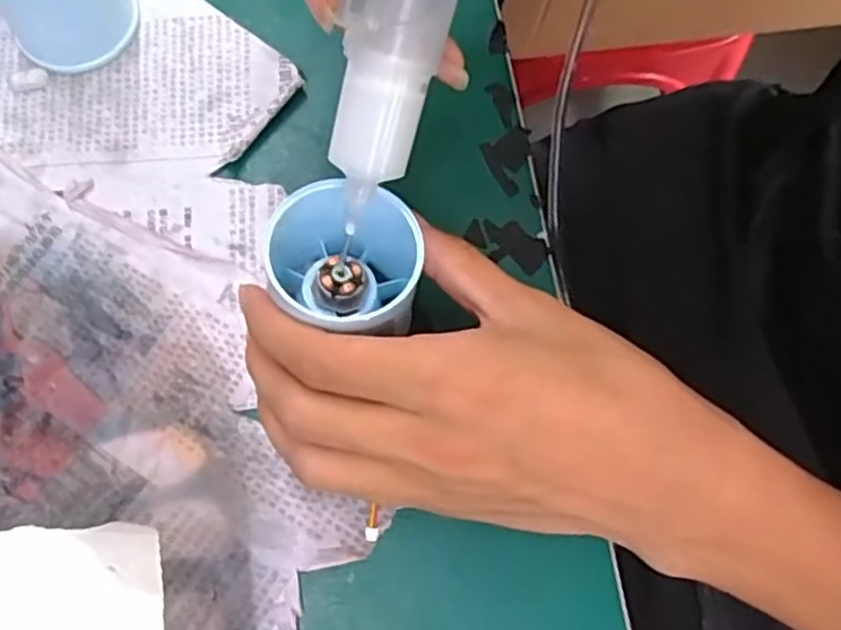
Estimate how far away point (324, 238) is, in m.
0.23
